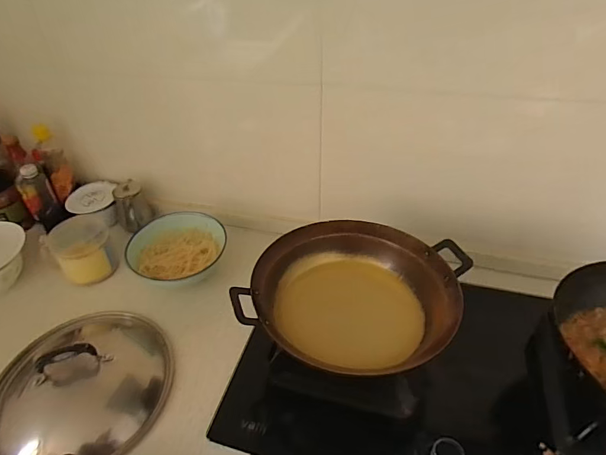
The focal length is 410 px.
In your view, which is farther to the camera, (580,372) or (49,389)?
(49,389)

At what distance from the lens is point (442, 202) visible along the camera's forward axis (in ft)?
2.872

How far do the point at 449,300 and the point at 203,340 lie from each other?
0.421m

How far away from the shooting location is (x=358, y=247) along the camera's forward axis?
0.717 metres

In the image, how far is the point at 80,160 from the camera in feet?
3.253

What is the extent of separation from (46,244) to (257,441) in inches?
22.27

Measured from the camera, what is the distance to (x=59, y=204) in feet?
3.120

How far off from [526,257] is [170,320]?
711mm

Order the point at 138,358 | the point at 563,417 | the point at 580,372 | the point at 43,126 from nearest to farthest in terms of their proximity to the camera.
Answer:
1. the point at 580,372
2. the point at 563,417
3. the point at 138,358
4. the point at 43,126

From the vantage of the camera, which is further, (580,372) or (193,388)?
(193,388)

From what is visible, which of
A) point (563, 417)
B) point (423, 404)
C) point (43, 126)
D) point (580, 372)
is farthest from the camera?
point (43, 126)

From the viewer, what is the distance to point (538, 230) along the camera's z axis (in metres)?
0.826

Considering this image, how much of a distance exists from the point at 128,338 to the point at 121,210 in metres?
0.342

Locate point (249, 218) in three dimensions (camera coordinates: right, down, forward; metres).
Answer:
(-0.121, -0.019, 0.904)

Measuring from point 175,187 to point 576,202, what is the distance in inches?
34.21

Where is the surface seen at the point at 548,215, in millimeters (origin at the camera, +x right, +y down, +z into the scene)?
(472, -22, 815)

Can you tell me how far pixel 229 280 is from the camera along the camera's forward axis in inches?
31.52

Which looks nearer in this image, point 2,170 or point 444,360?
point 444,360

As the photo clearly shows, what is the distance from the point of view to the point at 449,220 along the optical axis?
34.51 inches

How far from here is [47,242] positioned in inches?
31.80

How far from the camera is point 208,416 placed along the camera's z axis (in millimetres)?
620

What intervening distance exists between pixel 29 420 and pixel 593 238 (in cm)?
100.2

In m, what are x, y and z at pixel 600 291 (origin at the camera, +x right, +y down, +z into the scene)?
(0.463, 0.100, 0.664)
